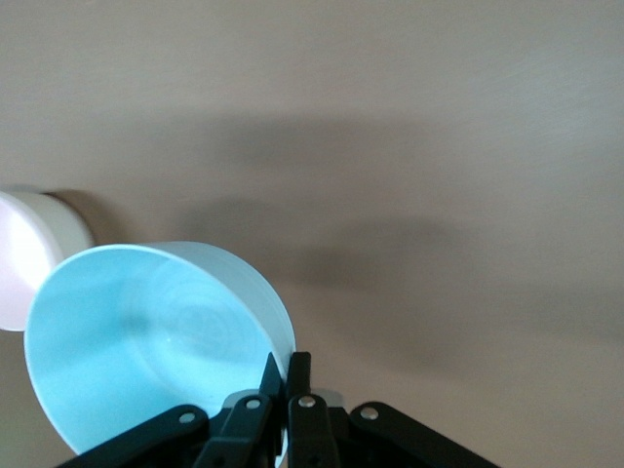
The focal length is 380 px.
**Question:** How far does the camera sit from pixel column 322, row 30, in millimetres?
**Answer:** 241 mm

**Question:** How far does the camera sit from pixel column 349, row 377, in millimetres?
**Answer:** 305 mm

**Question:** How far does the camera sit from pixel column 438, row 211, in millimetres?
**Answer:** 252 mm

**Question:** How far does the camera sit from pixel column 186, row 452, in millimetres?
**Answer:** 105 mm

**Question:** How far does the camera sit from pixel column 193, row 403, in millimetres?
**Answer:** 193 mm

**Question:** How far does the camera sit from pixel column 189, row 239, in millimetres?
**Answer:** 310 mm

